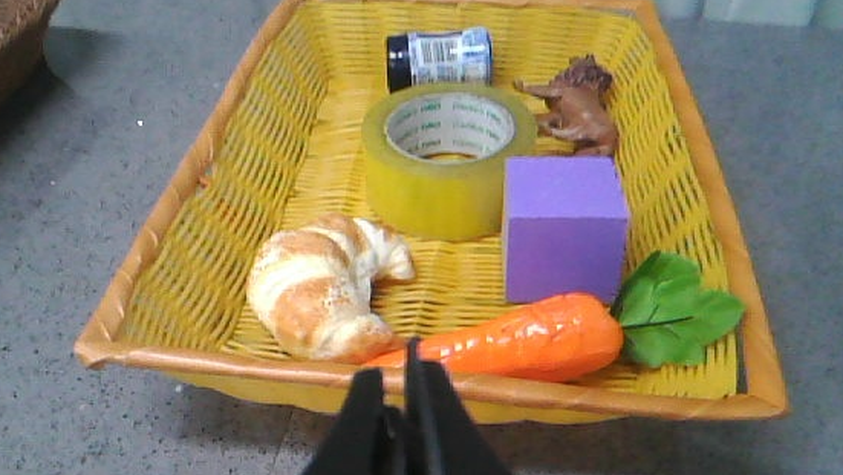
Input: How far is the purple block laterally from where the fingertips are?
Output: right: 86 mm
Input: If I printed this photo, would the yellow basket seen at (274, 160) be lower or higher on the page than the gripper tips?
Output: higher
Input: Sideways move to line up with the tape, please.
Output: right: 29 mm
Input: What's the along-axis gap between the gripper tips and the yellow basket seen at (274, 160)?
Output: 384 mm
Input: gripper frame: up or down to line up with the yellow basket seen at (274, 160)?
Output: down
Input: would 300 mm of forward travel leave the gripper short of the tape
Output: yes
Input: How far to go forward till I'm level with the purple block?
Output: 259 mm
